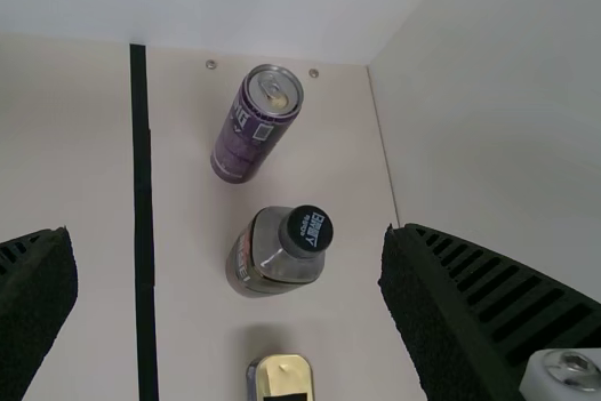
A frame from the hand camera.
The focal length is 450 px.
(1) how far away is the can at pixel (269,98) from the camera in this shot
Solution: approximately 39.0 centimetres
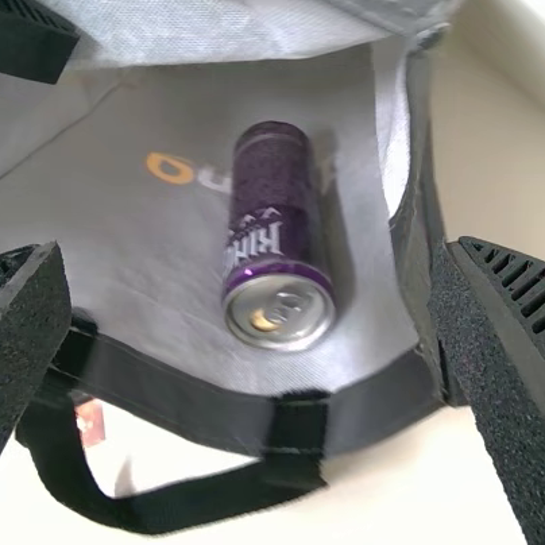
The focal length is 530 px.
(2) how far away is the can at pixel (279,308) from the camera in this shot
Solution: approximately 26.4 centimetres
